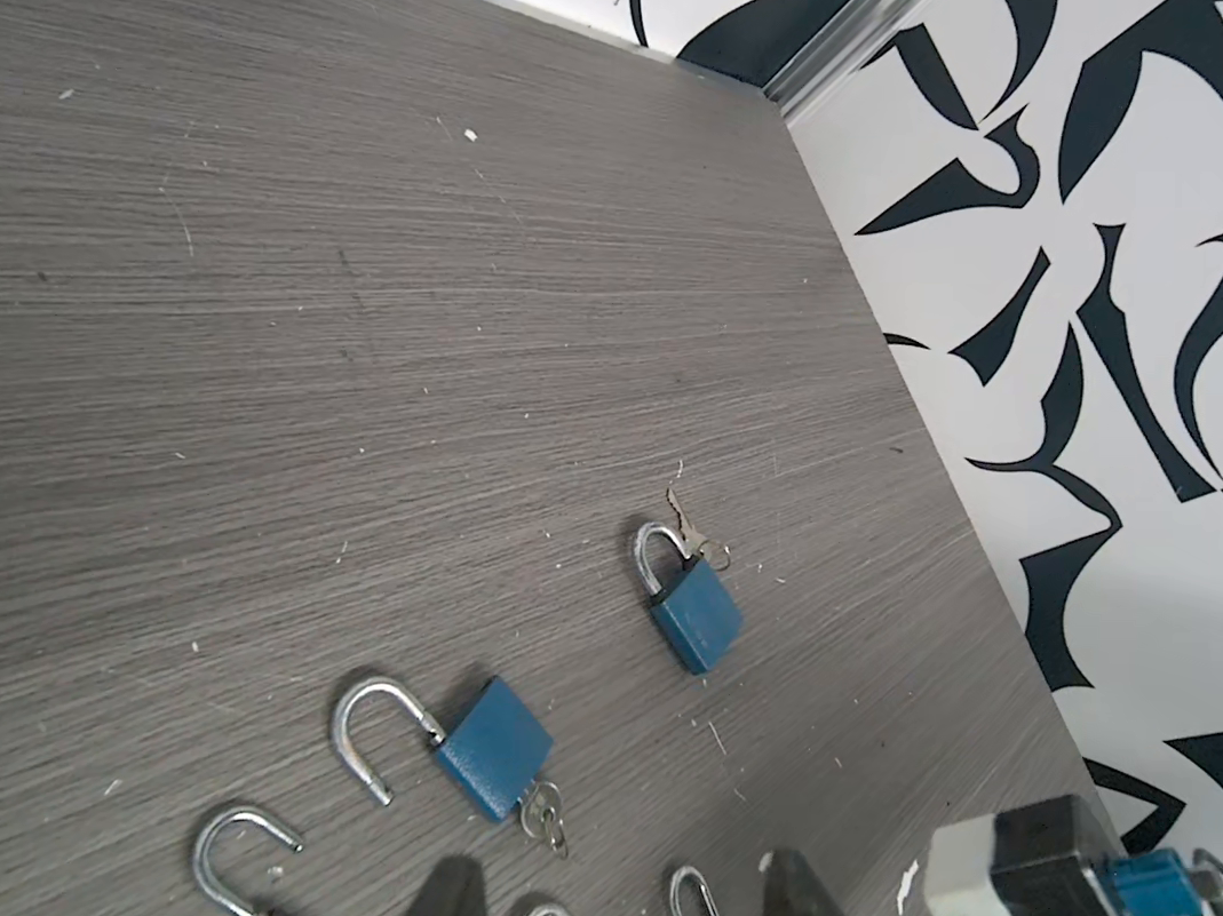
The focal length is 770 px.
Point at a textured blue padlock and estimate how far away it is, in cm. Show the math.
Pixel: (691, 610)
Edge pixels: (641, 529), (722, 654)
Span in the image = √((722 − 641)² + (654 − 529)²) = 149 px
True span ≈ 7.2 cm
Depth = focal length × true span / span in the image = 770 × 7.2 / 149 = 37.2 cm
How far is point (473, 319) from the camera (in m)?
0.384
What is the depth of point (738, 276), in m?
0.567
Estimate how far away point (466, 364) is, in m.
0.370
